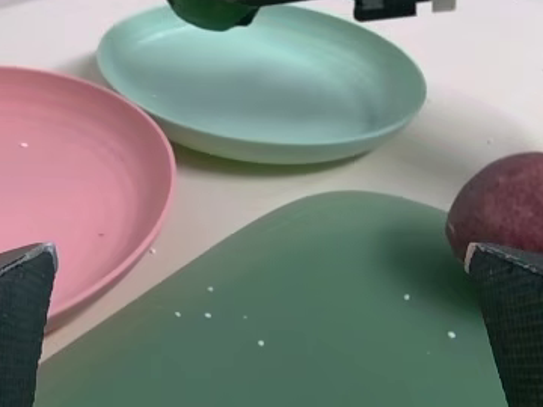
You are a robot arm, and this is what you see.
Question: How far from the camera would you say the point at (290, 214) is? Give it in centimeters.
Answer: 27.4

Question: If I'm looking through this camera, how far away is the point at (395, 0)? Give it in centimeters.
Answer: 25.7

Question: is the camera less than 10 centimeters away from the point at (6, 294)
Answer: Yes.

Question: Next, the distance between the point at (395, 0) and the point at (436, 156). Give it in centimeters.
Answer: 11.0

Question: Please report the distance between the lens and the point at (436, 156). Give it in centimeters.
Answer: 34.1

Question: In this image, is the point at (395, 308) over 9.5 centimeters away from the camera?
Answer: Yes.

